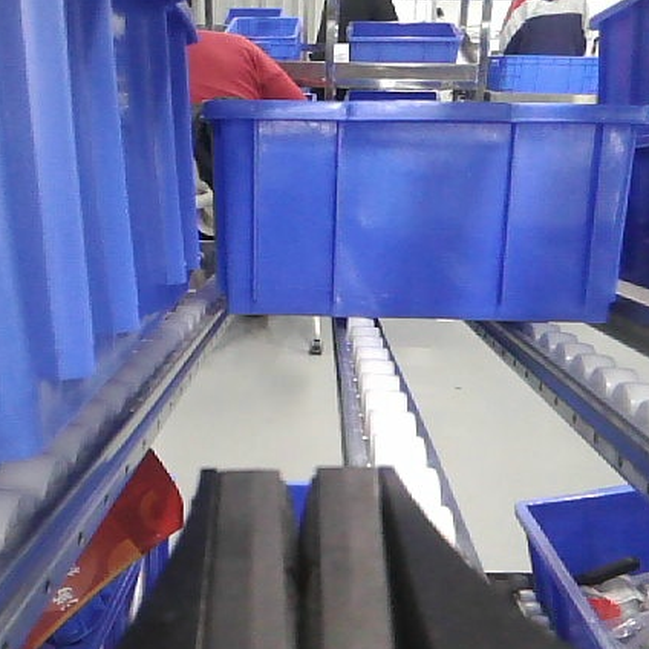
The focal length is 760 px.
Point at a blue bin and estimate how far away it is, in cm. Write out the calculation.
Position in the image: (395, 208)
Edges: (217, 206), (623, 213)
Apparent span = sqrt((623 - 217)**2 + (213 - 206)**2) = 406 px
Real span ~ 32.0 cm
Depth = focal length * real span / apparent span = 760 * 32.0 / 406 = 59.9 cm
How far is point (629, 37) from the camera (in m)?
0.777
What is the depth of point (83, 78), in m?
0.318
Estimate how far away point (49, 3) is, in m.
0.240
